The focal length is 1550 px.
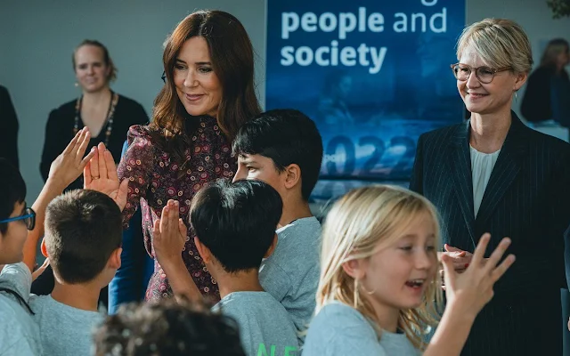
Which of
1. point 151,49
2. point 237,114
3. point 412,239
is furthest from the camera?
point 151,49

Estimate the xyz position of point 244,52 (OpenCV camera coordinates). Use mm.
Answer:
(-138, -429, 5256)

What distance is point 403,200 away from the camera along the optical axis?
12.6 feet

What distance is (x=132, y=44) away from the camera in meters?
11.2

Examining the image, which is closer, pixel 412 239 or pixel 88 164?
pixel 412 239

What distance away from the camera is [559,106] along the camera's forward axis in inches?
415

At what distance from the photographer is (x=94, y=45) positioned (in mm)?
9724

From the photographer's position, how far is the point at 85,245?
425 centimetres

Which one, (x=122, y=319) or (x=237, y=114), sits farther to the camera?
(x=237, y=114)

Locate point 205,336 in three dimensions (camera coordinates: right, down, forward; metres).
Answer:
(-0.12, 0.23, 2.26)

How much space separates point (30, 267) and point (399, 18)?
4963mm

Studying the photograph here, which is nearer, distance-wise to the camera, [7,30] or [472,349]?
[472,349]

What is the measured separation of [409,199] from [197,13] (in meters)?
1.63

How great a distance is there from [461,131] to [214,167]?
859mm

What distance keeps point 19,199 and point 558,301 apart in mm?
1896

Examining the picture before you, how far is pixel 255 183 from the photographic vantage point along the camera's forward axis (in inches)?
180

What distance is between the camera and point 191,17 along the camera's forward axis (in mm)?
5227

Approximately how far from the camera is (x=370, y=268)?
12.5 feet

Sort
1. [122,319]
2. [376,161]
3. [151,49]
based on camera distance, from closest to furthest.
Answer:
[122,319], [376,161], [151,49]

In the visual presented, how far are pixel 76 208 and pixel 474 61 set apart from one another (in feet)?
4.94

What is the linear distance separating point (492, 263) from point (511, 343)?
5.42ft

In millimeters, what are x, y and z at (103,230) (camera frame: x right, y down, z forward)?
(-506, 145, 4316)

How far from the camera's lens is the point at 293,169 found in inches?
197
